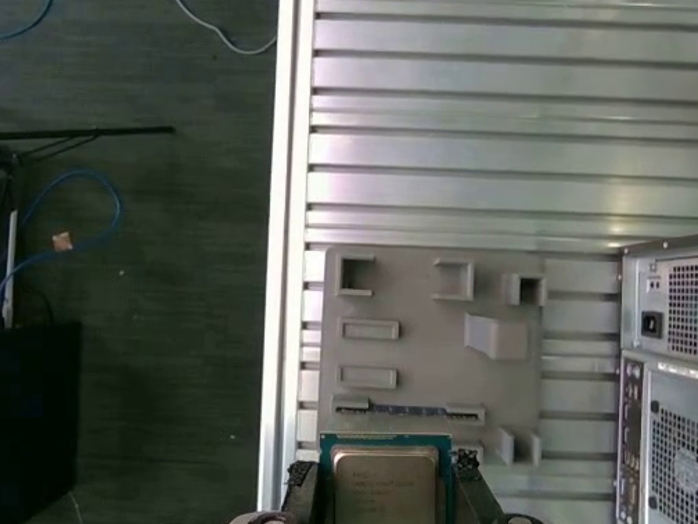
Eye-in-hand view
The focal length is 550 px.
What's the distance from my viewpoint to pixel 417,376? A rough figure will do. 0.54 m from the camera.
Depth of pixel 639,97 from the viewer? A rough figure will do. 0.56 m from the camera.
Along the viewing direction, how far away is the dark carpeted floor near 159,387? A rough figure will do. Roughly 1.40 m from the viewpoint.
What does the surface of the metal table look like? It is shiny metal with long parallel grooves running across it.
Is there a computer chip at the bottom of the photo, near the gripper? Yes, there is a computer chip at the bottom near the gripper.
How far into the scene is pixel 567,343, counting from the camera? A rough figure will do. About 0.55 m from the camera.
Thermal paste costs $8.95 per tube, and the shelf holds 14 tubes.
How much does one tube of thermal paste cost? One tube of thermal paste costs $8.95.
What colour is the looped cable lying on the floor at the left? Blue
